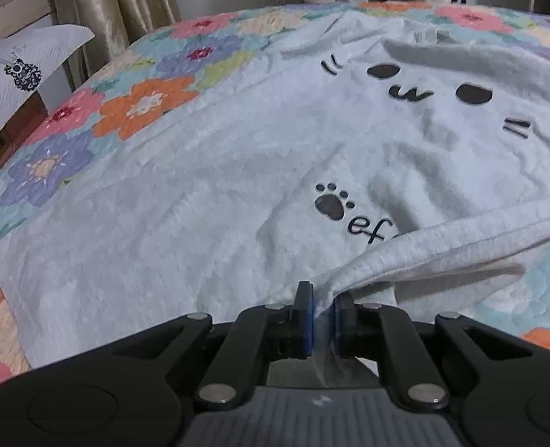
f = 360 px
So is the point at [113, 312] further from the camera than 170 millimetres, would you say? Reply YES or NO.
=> YES
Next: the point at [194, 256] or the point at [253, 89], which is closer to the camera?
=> The point at [194, 256]
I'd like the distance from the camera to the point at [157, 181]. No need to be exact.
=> 320 millimetres
